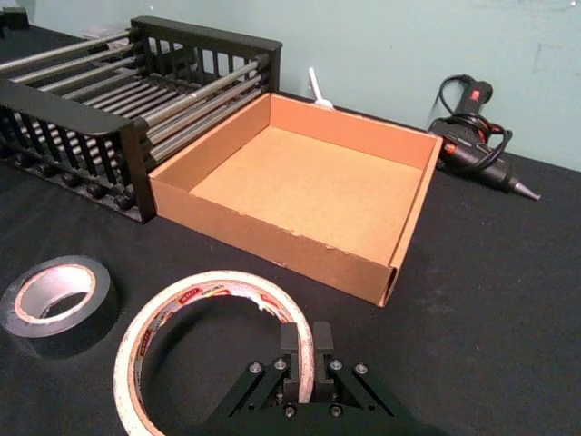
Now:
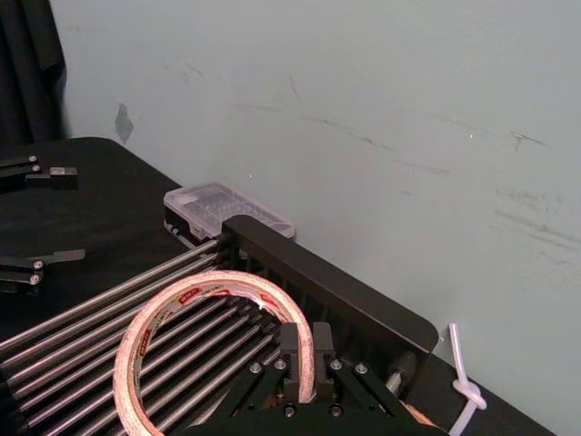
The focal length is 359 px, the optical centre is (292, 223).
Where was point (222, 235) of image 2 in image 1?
[133, 29]
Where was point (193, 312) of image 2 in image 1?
[126, 94]
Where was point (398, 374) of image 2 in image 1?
[256, 61]
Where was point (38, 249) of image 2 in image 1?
out of view
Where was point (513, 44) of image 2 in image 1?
out of view
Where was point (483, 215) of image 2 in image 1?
out of view
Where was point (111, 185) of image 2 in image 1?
[31, 48]
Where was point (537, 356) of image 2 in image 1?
[358, 66]
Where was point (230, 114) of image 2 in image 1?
out of view
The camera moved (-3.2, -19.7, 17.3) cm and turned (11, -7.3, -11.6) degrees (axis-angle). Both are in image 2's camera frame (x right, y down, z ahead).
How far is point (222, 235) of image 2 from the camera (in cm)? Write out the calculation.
In image 1: (133, 29)
Lens distortion: small
With the camera's turn undone = (133, 29) rotated by (-11, 7.3, 11.6) degrees = (225, 96)
Shift in y = 96 - 235 = -139 px
Pixels from centre = 96 - 223 = -127 px
Depth = (focal length * move down - pixels from centre * move ahead) / shift = (359 * (-19.7) - (-127) * 17.3) / (-139) = (-7072.3 - (-2197.1)) / (-139) = -4875.2 / (-139) = 35.1 cm
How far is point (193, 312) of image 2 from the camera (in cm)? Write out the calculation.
In image 1: (126, 94)
Lens distortion: small
With the camera's turn undone = (126, 94) rotated by (-11, 7.3, 11.6) degrees = (205, 148)
Shift in y = 148 - 312 = -164 px
Pixels from centre = 148 - 223 = -75 px
Depth = (focal length * move down - pixels from centre * move ahead) / shift = (359 * (-19.7) - (-75) * 17.3) / (-164) = (-7072.3 - (-1297.5)) / (-164) = -5774.8 / (-164) = 35.2 cm
